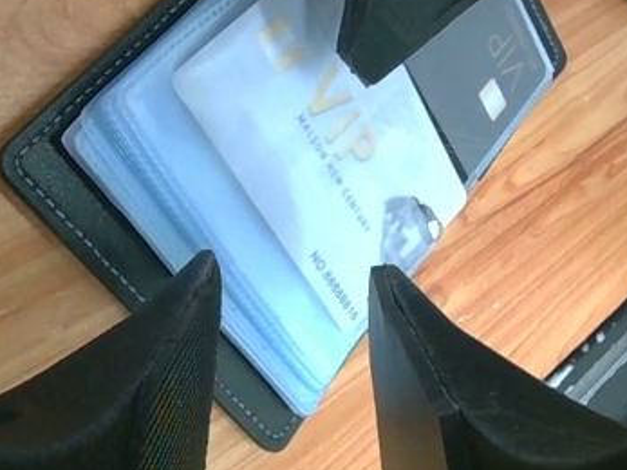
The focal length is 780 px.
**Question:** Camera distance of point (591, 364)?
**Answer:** 11.9 inches

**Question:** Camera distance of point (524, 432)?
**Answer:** 2.9 inches

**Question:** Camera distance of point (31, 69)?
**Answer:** 6.1 inches

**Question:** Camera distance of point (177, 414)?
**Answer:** 3.8 inches

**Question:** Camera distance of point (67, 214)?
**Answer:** 6.3 inches

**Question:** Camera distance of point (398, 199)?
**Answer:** 8.2 inches

